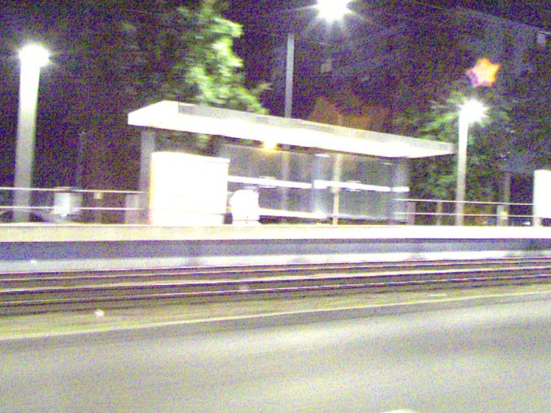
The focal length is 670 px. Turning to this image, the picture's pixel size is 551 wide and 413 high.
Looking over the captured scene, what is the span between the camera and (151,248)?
56.7ft

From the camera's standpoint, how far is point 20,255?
15231 mm

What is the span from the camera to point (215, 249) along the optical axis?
18.4 m

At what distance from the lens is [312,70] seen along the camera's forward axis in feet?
266

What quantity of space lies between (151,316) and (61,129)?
42538 mm

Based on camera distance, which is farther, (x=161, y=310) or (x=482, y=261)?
(x=482, y=261)

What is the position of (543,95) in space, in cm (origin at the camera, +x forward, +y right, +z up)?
(4854, 1787, 723)

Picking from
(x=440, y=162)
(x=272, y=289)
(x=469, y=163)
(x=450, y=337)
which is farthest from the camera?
(x=469, y=163)

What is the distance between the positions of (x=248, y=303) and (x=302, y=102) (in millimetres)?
71931

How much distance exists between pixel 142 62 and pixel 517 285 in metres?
22.0

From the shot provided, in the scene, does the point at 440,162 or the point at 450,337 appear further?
the point at 440,162

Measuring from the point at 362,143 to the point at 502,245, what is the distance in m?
6.85

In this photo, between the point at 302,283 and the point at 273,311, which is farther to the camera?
the point at 302,283

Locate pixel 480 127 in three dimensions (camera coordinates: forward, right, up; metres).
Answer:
(43.03, 12.20, 4.63)

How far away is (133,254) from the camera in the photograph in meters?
17.0

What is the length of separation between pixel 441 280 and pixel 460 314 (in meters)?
4.65

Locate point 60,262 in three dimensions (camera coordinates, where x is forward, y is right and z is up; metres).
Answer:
(15.75, -5.20, -1.31)

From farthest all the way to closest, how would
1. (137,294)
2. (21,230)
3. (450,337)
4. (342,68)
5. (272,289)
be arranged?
1. (342,68)
2. (21,230)
3. (272,289)
4. (137,294)
5. (450,337)

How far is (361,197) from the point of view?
167ft

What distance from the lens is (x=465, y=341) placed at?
7648 millimetres

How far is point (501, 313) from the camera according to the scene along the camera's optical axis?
9.47m

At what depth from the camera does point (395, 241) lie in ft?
73.9

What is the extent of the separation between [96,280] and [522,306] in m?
7.19
